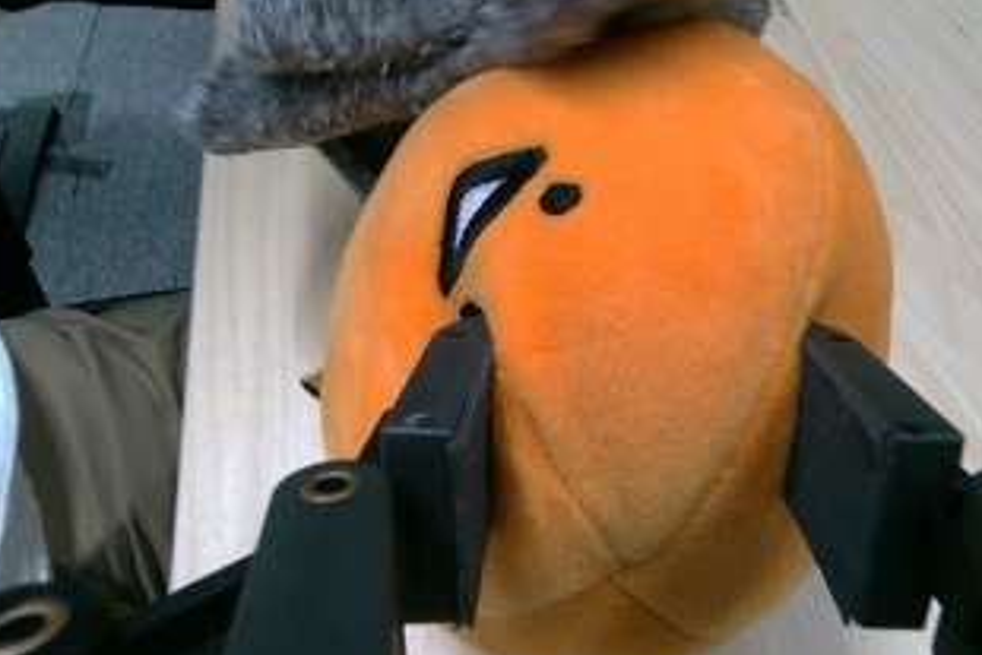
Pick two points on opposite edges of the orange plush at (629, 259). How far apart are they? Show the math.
Physical size ≈ 10.4 cm
Endpoints: (492, 649), (714, 22)
Size in pixels = √((714 − 492)² + (649 − 22)²) = 665 px
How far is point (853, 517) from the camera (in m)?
0.073
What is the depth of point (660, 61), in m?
0.109
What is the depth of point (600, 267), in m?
0.088
